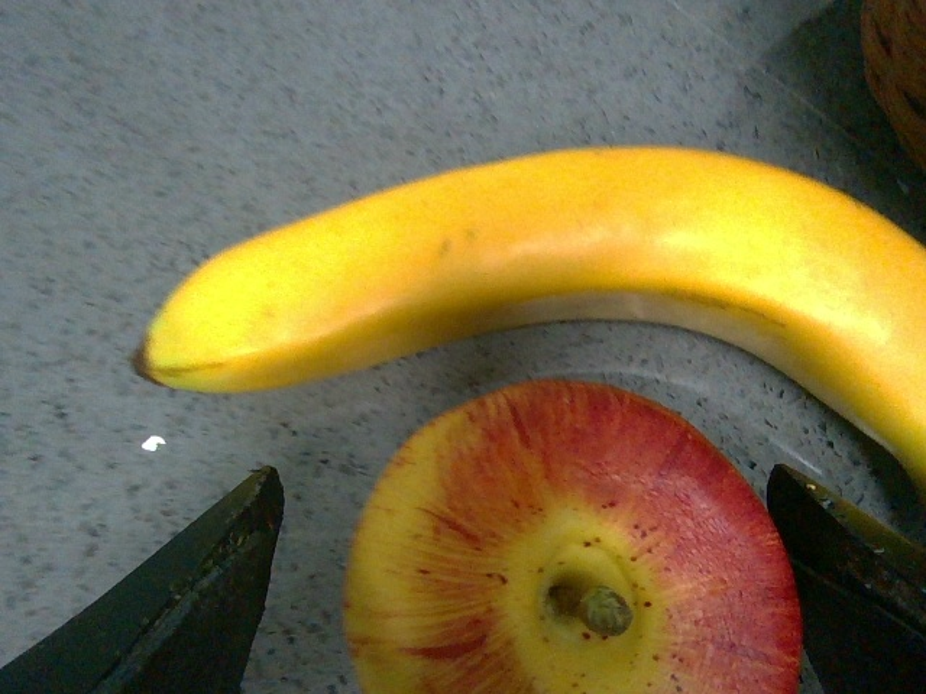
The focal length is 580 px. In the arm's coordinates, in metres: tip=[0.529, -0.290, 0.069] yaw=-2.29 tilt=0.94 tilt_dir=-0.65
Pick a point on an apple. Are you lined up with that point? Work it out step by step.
Apple: at (557, 538)
Going straight down, the gripper lands at: (513, 477)
Error right in the image ≈ 0.005 m
Error up in the image ≈ -0.014 m
Image right, in the arm's axes = (cos(yaw), sin(yaw)) = (cos(-2.29), sin(-2.29)) = (-0.659, -0.752)
Image up, in the arm's axes = (-sin(yaw), cos(yaw)) = (0.752, -0.659)
Move = error right * image right + error up * image up = 0.005 * (-0.659, -0.752) + (-0.014) * (0.752, -0.659) = (-0.014, 0.005) m
Target = tip + move = (0.529, -0.290) + (-0.014, 0.005) = (0.515, -0.285) m
Distance to move = sqrt((-0.014)^2 + 0.005^2) = 0.015 m
Lined up (within 0.02 m)? 0.015 < 0.02, so yes
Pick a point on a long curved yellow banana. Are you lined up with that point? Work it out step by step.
Long curved yellow banana: at (734, 249)
Going straight down, the gripper lands at: (513, 477)
Error right in the image ≈ 0.045 m
Error up in the image ≈ 0.045 m
Image right, in the arm's axes = (cos(yaw), sin(yaw)) = (cos(-2.29), sin(-2.29)) = (-0.659, -0.752)
Image up, in the arm's axes = (-sin(yaw), cos(yaw)) = (0.752, -0.659)
Move = error right * image right + error up * image up = 0.045 * (-0.659, -0.752) + 0.045 * (0.752, -0.659) = (0.004, -0.063) m
Target = tip + move = (0.529, -0.290) + (0.004, -0.063) = (0.533, -0.353) m
Distance to move = sqrt(0.004^2 + (-0.063)^2) = 0.063 m
Lined up (within 0.02 m)? 0.063 >= 0.02, so no
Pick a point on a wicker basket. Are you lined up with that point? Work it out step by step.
Wicker basket: at (891, 22)
Going straight down, the gripper lands at: (513, 477)
Error right in the image ≈ 0.098 m
Error up in the image ≈ 0.116 m
Image right, in the arm's axes = (cos(yaw), sin(yaw)) = (cos(-2.29), sin(-2.29)) = (-0.659, -0.752)
Image up, in the arm's axes = (-sin(yaw), cos(yaw)) = (0.752, -0.659)
Move = error right * image right + error up * image up = 0.098 * (-0.659, -0.752) + 0.116 * (0.752, -0.659) = (0.023, -0.150) m
Target = tip + move = (0.529, -0.290) + (0.023, -0.150) = (0.552, -0.440) m
Distance to move = sqrt(0.023^2 + (-0.150)^2) = 0.152 m
Lined up (within 0.02 m)? 0.152 >= 0.02, so no
